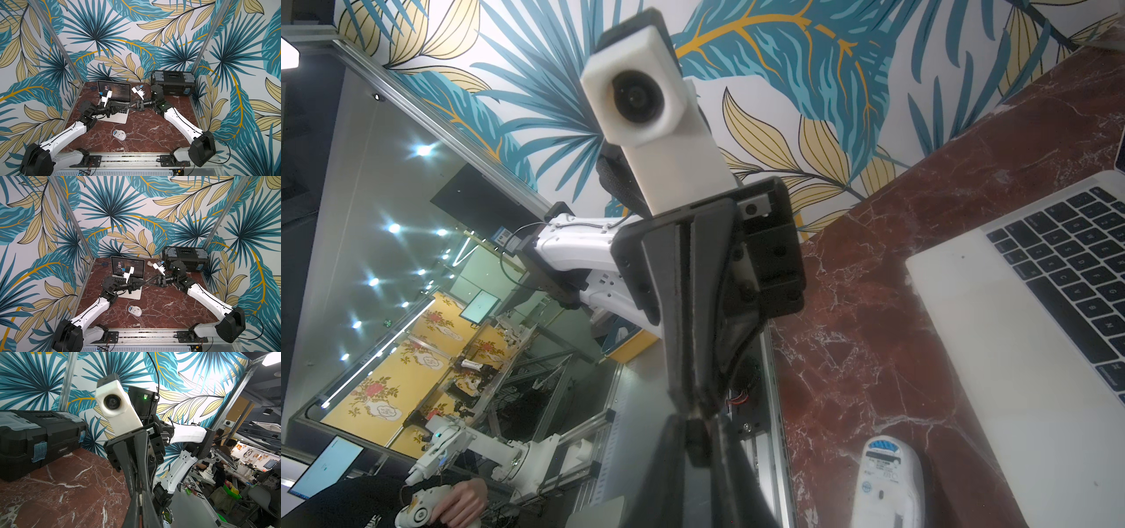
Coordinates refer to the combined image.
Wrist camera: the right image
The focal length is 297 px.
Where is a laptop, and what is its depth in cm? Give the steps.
Pixel: (1012, 319)
Edges: (1015, 210), (1015, 499)
Size in pixels = 499 - 210 = 289 px
Physical size ≈ 30.4 cm
Distance = focal length * physical size / size in pixels = 297 * 30.4 / 289 = 31.2 cm
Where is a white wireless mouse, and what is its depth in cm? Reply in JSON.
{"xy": [885, 485], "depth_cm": 29.9}
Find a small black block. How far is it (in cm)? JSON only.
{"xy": [696, 441], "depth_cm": 8.5}
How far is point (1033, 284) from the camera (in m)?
0.320
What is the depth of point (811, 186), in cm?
66.4
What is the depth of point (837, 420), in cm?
40.0
